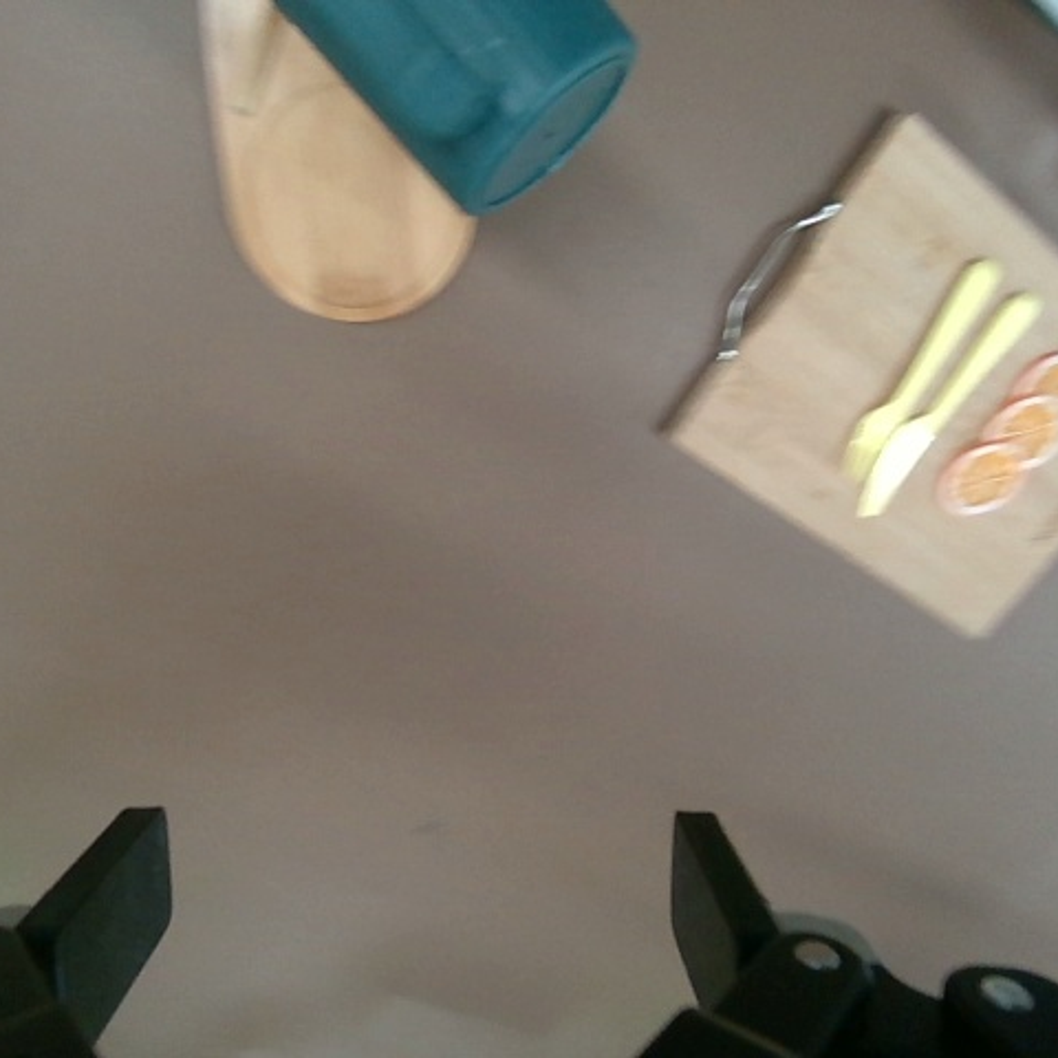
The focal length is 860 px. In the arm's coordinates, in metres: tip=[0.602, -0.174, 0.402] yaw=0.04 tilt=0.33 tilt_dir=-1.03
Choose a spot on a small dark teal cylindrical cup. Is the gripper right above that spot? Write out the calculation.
Small dark teal cylindrical cup: at (474, 89)
Spot straight below the gripper: (349, 402)
Offset right in the image: about 0.049 m
Offset up in the image: about 0.156 m
Image right, in the arm's axes = (cos(yaw), sin(yaw)) = (cos(0.04), sin(0.04)) = (0.999, 0.040)
Image up, in the arm's axes = (-sin(yaw), cos(yaw)) = (-0.040, 0.999)
Move = offset right * image right + offset up * image up = 0.049 * (0.999, 0.040) + 0.156 * (-0.040, 0.999) = (0.043, 0.158) m
Goal = tip + move = (0.602, -0.174) + (0.043, 0.158) = (0.645, -0.016) m
Distance to move = sqrt(0.043^2 + 0.158^2) = 0.164 m
Lined up (within 0.02 m)? 0.164 >= 0.02, so no
